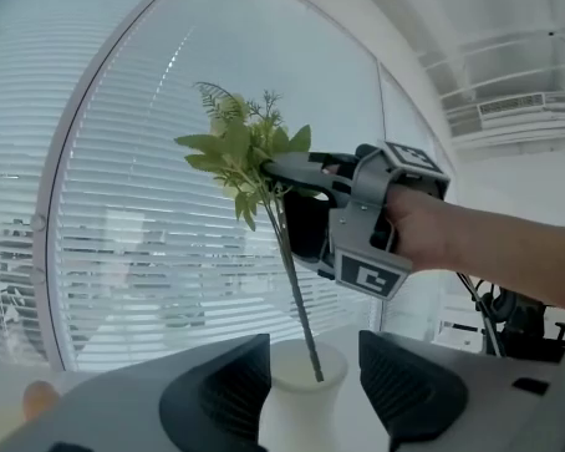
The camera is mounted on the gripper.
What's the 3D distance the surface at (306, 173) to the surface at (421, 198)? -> That's roughly 108 mm.
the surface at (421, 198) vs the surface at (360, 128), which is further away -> The surface at (360, 128) is the farther one.
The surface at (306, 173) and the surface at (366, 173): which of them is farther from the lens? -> The more distant is the surface at (306, 173).
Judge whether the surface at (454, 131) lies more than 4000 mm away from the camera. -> no
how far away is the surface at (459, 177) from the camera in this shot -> I'd estimate 1996 mm.
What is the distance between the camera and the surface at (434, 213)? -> The surface at (434, 213) sits about 122 mm away.
